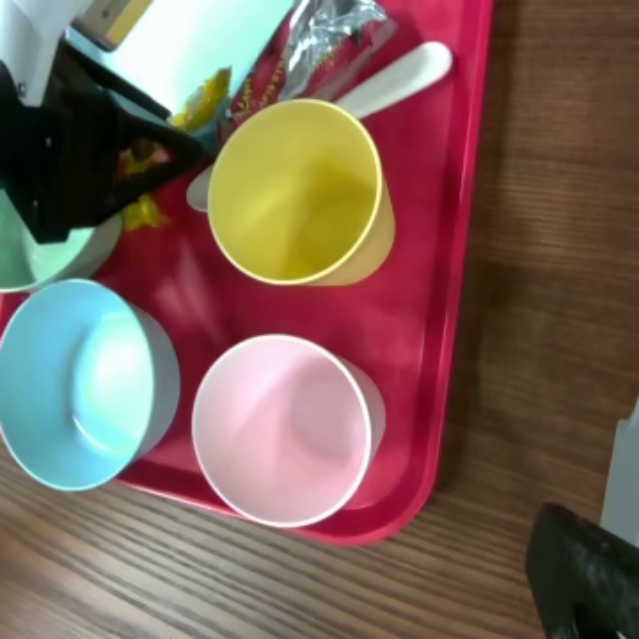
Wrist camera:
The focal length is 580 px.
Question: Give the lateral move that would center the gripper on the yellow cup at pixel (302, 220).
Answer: right: 2.5 centimeters

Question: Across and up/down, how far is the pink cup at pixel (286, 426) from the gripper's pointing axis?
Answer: right: 1.7 centimeters, down: 10.6 centimeters

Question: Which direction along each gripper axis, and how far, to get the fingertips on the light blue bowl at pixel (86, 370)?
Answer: left: 11.0 centimeters, down: 11.7 centimeters, forward: 25.7 centimeters

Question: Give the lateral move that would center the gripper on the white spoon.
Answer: right: 8.4 centimeters

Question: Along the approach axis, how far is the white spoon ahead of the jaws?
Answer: 24.5 centimeters

